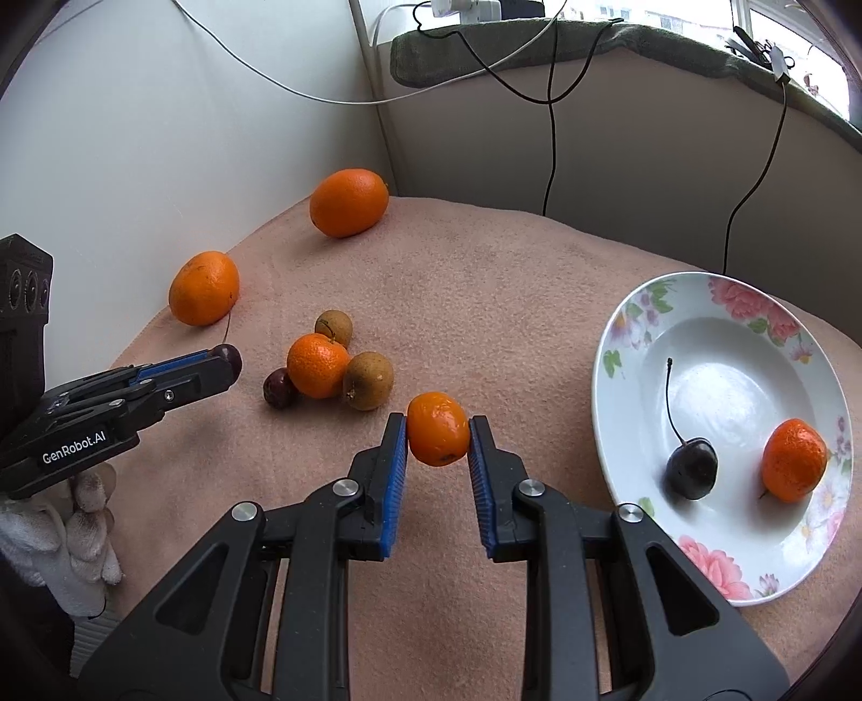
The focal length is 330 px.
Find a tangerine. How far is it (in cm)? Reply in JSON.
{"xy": [438, 429], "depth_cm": 11.0}
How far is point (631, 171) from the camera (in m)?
0.28
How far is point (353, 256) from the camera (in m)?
0.27
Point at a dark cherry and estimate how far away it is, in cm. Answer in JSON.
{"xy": [279, 392], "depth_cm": 17.1}
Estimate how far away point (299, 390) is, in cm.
16.9
